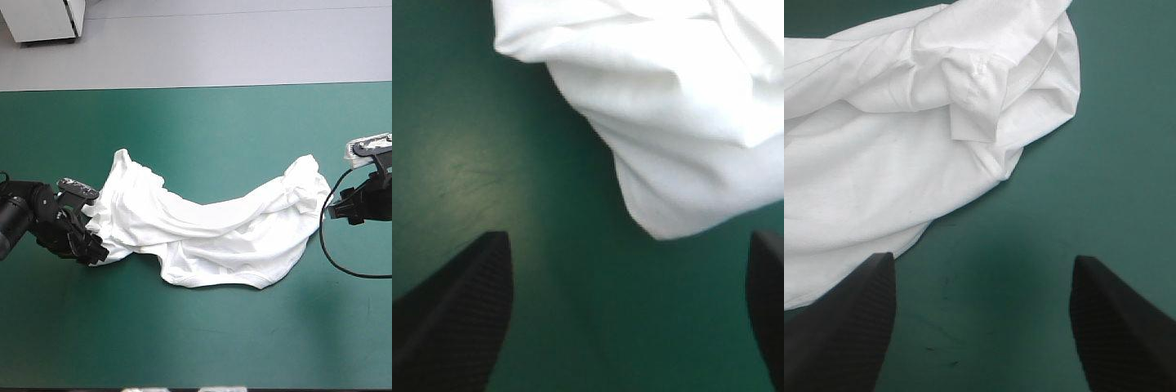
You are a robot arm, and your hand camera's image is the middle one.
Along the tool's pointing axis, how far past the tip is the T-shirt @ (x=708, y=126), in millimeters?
12
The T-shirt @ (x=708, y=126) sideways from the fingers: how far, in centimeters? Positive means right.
1.9
